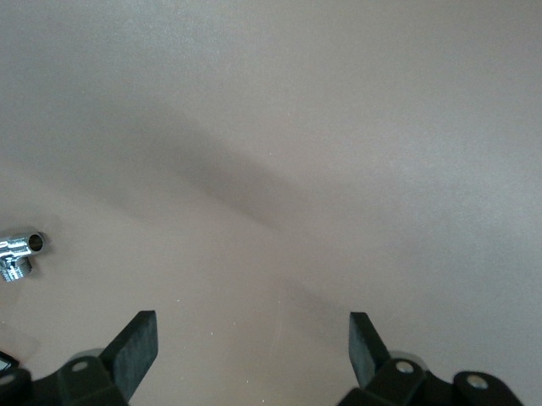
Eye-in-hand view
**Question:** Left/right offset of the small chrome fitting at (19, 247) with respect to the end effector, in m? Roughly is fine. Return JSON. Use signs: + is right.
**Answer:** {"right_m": -0.20}

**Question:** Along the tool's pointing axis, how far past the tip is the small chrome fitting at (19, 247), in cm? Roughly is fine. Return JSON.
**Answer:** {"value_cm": 10}

